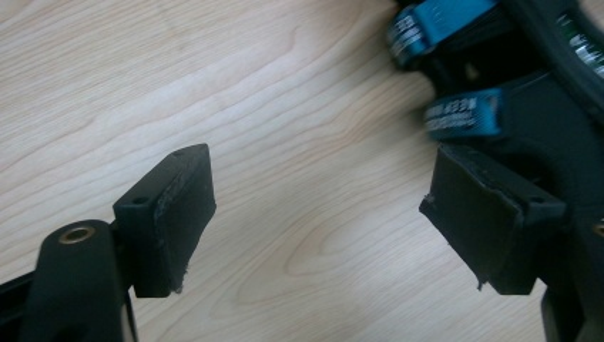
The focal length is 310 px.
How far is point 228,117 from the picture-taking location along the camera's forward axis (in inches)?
7.23

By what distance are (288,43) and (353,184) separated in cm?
9.8

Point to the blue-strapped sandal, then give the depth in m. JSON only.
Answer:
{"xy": [463, 114], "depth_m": 0.139}

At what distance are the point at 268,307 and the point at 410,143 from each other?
0.412 feet

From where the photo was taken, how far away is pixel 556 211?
0.067 metres

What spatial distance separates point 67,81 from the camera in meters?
0.181

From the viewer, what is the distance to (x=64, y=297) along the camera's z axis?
0.179 ft

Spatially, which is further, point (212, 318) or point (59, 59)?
point (59, 59)

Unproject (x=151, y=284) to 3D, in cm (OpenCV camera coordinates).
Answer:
(-3.8, 2.8, 7.7)

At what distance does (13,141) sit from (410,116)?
0.231 meters

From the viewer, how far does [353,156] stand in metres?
0.185

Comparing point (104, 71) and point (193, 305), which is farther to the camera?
point (104, 71)

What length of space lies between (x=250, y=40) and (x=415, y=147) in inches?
4.82

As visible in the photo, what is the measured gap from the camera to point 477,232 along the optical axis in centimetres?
8.1

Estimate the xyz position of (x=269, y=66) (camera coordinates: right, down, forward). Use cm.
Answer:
(-2.0, -6.5, 19.2)

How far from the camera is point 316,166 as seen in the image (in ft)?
0.596

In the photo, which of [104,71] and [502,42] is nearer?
[502,42]

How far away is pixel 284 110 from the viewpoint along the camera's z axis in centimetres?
18.7
